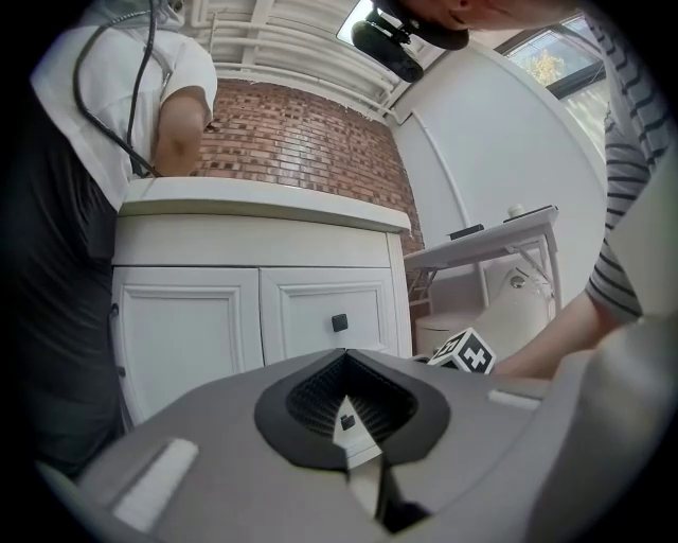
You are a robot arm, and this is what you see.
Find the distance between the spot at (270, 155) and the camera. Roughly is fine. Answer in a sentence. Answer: Relative to the camera, the spot at (270, 155) sits at a depth of 84 cm.
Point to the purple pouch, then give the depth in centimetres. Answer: This photo doesn't show any purple pouch.
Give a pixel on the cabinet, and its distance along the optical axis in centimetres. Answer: (255, 319), 25 cm
